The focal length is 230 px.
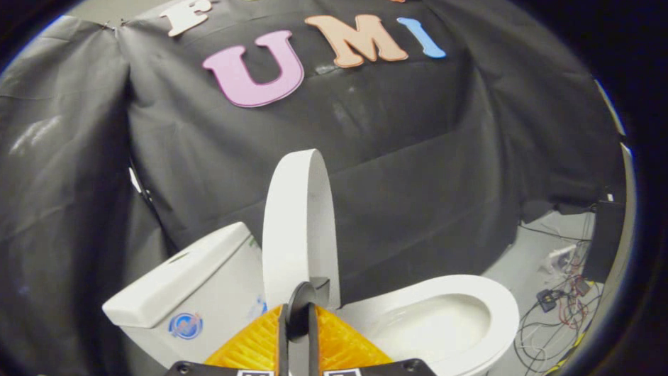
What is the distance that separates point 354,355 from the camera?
0.076 meters

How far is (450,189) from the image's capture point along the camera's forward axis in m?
0.818

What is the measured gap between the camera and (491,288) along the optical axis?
334 mm

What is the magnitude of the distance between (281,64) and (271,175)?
408mm

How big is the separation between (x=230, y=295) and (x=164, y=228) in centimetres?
40.4

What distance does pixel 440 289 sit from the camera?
397 millimetres

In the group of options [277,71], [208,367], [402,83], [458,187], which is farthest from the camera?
[458,187]

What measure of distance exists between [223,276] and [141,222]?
0.370 metres

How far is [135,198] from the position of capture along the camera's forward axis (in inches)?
18.27

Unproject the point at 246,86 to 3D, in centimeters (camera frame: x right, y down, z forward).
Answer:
(-24.9, -36.6, 61.0)

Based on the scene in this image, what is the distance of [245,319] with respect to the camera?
28.8cm

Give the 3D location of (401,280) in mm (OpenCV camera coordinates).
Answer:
(258, 378, 768)

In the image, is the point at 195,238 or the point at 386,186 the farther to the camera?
the point at 386,186

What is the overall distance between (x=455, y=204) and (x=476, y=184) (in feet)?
0.563

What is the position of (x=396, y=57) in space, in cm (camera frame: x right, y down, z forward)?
(24.6, -55.9, 71.2)

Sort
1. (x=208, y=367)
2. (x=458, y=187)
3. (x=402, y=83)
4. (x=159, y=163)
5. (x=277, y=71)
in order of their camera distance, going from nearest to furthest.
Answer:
(x=208, y=367)
(x=159, y=163)
(x=277, y=71)
(x=402, y=83)
(x=458, y=187)

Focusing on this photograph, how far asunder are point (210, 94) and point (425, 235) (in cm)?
89.7

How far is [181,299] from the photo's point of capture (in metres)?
0.196

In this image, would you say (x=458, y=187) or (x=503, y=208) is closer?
(x=458, y=187)

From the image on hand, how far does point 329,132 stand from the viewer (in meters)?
0.681

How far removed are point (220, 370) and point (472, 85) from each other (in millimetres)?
1273

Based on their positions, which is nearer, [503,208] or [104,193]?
[104,193]

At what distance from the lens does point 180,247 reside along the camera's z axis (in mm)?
542
